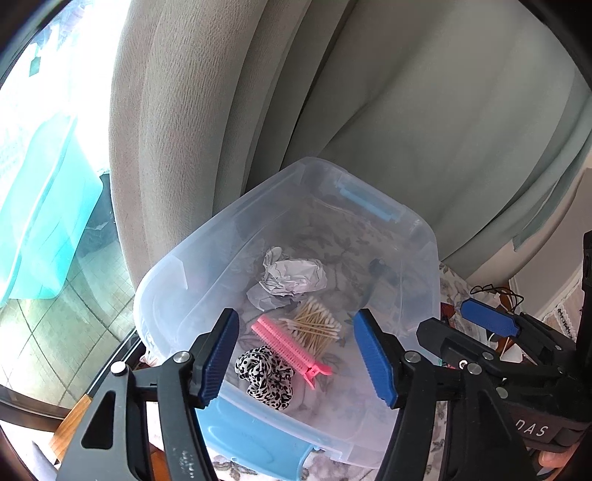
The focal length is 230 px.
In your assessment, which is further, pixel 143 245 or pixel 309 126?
pixel 309 126

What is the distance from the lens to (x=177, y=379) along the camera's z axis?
61 mm

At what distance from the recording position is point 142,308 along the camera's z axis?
10.5 cm

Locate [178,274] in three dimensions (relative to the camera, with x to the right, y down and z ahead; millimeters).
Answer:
(-78, 14, 138)

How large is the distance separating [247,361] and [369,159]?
0.418 m

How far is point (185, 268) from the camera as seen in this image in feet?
0.472

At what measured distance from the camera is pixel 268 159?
0.446 metres

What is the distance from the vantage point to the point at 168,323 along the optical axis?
0.440ft

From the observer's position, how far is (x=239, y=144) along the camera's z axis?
0.202m

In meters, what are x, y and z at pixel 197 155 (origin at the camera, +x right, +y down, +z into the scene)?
(-0.071, -0.072, 0.144)

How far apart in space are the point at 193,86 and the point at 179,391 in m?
0.155

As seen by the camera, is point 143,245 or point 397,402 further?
point 143,245

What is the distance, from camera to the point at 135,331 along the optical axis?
58.2cm

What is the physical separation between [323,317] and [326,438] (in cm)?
20.5

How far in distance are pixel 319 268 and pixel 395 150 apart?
0.944ft

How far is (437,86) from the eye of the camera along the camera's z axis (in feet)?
0.806

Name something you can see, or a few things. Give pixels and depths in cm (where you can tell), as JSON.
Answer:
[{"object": "pink hair clip", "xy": [289, 348], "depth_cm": 23.9}, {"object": "crumpled paper ball", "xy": [292, 278], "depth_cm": 27.8}, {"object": "clear plastic container", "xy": [422, 259]}, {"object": "bright window", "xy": [44, 167]}, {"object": "spotted scrunchie", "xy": [265, 376], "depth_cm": 20.8}]

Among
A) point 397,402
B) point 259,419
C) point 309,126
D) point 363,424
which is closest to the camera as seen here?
point 397,402
